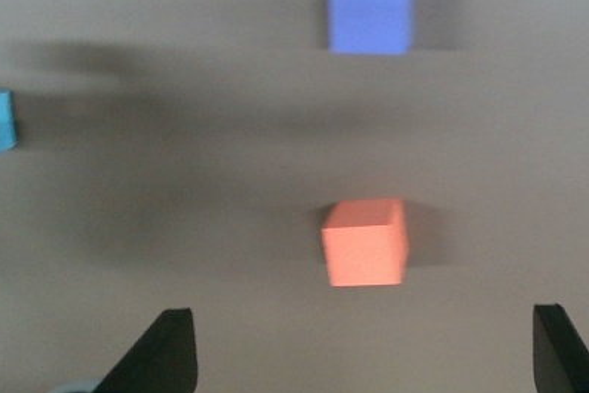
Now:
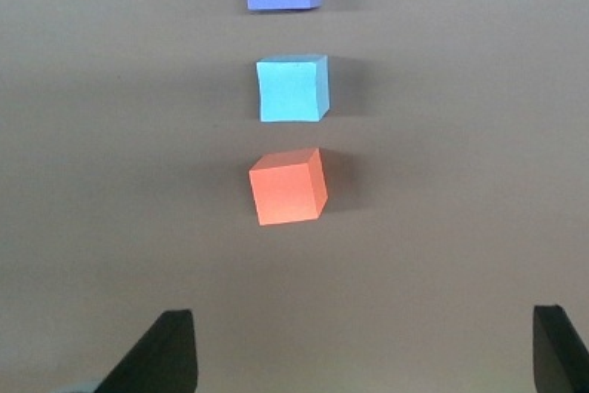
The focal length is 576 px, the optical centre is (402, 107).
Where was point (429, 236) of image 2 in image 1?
[516, 296]
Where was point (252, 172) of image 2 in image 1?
[326, 224]
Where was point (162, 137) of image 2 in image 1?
[227, 173]
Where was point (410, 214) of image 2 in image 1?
[496, 272]
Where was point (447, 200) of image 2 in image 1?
[539, 261]
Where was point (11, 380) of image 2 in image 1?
out of view
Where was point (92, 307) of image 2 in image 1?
hidden
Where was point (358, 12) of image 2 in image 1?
[453, 50]
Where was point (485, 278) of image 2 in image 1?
hidden
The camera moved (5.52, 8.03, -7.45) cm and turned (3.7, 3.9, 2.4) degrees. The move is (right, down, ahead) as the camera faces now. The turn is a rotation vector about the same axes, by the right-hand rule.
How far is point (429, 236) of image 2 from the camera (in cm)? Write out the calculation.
In image 1: (516, 296)
Lens distortion: small
Without the rotation = (516, 296) rotated by (-3.7, -3.9, -2.4) degrees = (487, 331)
Parallax in y = 331 - 236 = 95 px
Pixels from centre = 331 - 107 = 224 px
Depth = (focal length * move down - pixels from centre * move ahead) / parallax = (576 * 8.03 - 224 * (-7.45)) / 95 = (4625.28 - (-1668.8)) / 95 = 6294.08 / 95 = 66.3 cm
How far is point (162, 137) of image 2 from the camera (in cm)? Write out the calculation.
In image 1: (227, 173)
Lens distortion: small
Without the rotation = (227, 173) rotated by (-3.7, -3.9, -2.4) degrees = (185, 221)
Parallax in y = 221 - 137 = 84 px
Pixels from centre = 221 - 107 = 114 px
Depth = (focal length * move down - pixels from centre * move ahead) / parallax = (576 * 8.03 - 114 * (-7.45)) / 84 = (4625.28 - (-849.3)) / 84 = 5474.58 / 84 = 65.2 cm
